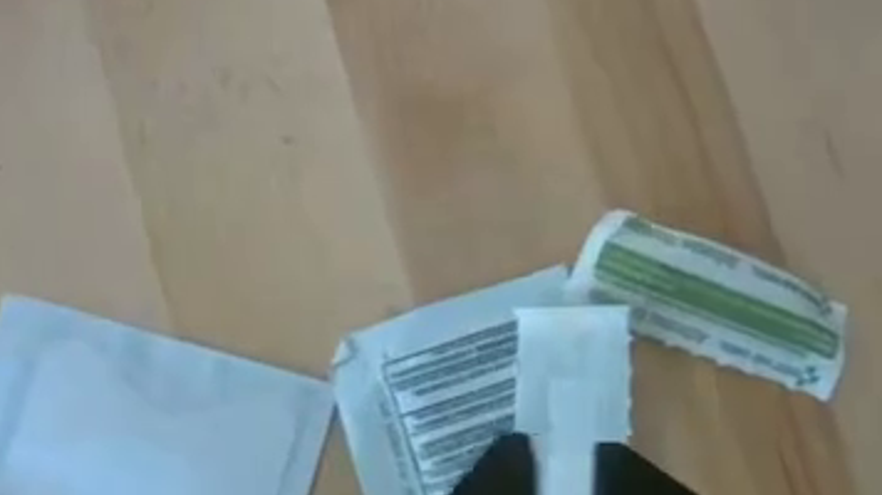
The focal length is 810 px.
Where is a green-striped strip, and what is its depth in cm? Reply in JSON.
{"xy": [712, 305], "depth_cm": 16.6}
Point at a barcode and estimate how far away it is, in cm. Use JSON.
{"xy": [481, 414], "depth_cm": 15.9}
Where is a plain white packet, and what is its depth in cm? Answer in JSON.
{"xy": [135, 464], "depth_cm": 15.1}
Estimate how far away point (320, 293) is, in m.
0.16
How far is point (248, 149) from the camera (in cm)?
15.9
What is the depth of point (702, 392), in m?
0.17
